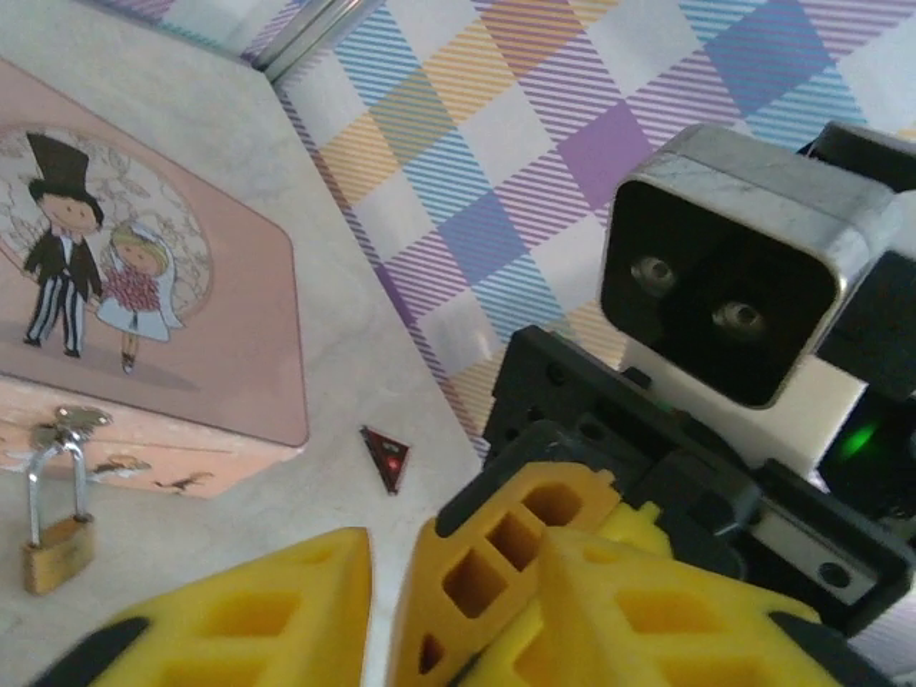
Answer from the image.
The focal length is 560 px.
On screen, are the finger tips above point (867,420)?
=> No.
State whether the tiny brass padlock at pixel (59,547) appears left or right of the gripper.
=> Left.
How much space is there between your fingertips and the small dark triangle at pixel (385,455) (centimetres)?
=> 43.6 cm.
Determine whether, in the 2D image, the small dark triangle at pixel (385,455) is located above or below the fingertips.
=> Above.
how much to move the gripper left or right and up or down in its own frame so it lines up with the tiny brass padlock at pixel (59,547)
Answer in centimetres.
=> 18.0 cm left; 12.3 cm down.
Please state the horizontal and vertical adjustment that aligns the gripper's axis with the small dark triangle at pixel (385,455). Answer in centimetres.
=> 5.9 cm left; 24.7 cm down.
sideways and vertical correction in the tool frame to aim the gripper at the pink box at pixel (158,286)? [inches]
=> 6.0 in left; 1.1 in down.
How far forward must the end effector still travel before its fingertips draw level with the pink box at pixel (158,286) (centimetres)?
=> 20.7 cm.
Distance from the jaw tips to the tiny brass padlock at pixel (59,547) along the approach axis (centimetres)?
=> 12.1 cm.
